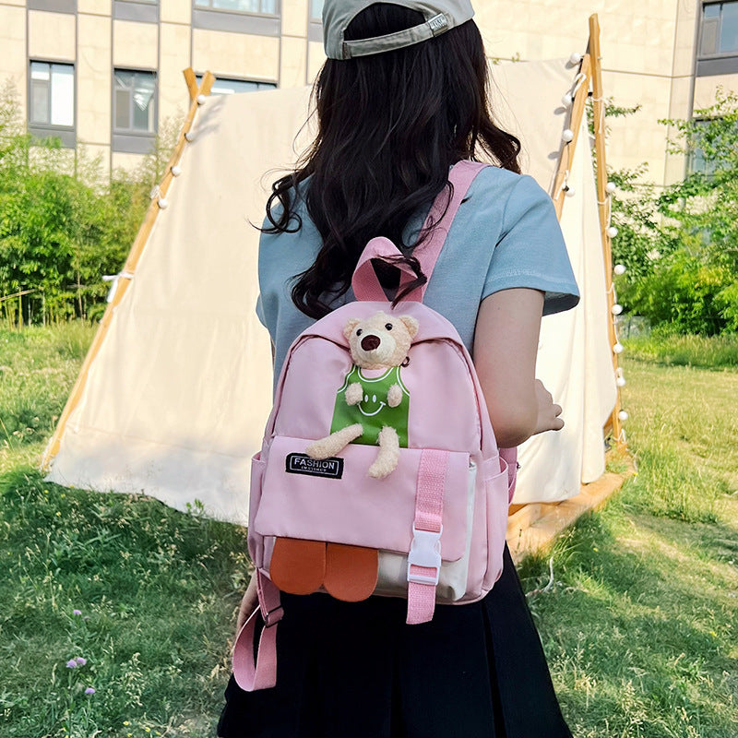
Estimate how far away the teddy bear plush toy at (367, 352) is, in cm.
94.1
